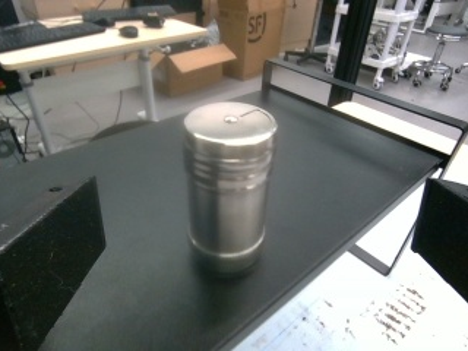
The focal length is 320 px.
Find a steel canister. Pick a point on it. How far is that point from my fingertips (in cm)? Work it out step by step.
Where the fingertips would meet: pixel (252, 197), depth ≈ 11.4 cm
Steel canister: pixel (230, 193), depth ≈ 13.2 cm
Forward = object depth − fingertip depth = 13.2 − 11.4 = 1.8 cm
Right of the fingertips ≈ -0.8 cm
Down from the fingertips ≈ 0.0 cm
Distance = √(forward² + right² + down²) = √(1.8² + (-0.8)² + 0.0²) = 2.0 cm
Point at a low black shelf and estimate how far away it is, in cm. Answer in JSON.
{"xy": [325, 168], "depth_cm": 24.7}
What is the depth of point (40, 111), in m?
1.435
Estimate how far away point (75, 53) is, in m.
1.066
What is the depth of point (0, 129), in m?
1.274
